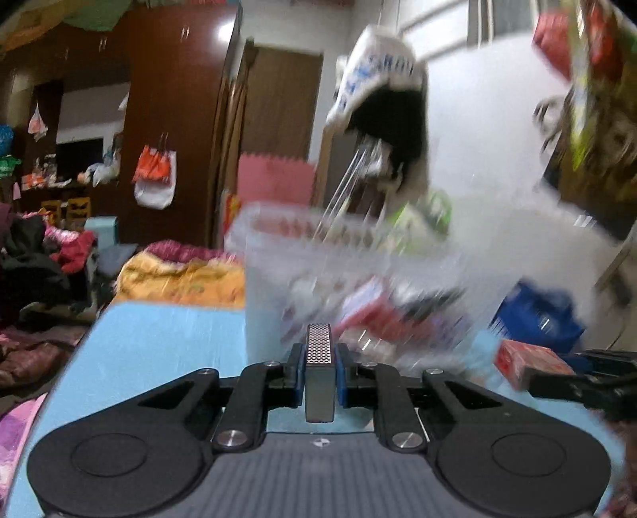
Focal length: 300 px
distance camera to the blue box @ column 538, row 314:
25.1in
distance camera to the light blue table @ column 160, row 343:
10.3in
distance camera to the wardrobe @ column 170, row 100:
68.4in
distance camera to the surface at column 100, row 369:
7.9in
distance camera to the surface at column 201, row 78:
68.2in
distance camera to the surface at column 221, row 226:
93.7in
